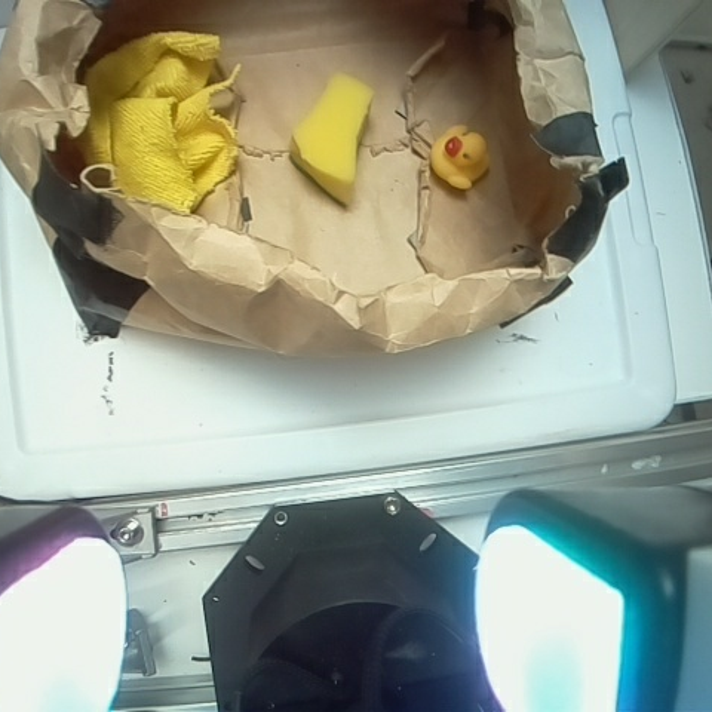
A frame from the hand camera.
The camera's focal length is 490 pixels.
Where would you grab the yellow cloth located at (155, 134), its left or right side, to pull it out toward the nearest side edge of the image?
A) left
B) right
A)
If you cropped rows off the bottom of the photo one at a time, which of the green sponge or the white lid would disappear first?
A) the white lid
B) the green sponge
A)
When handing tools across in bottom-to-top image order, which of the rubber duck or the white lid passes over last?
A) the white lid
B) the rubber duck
B)
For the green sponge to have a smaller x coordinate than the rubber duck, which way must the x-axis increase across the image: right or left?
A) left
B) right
B)
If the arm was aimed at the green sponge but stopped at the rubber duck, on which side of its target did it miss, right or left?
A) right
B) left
A)
